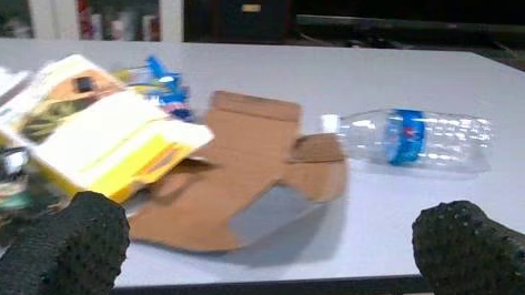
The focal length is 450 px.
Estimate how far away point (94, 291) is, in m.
0.083
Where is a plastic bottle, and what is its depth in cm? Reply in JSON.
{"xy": [400, 138], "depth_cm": 45.1}
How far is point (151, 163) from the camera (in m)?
0.362
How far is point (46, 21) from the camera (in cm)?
124.5
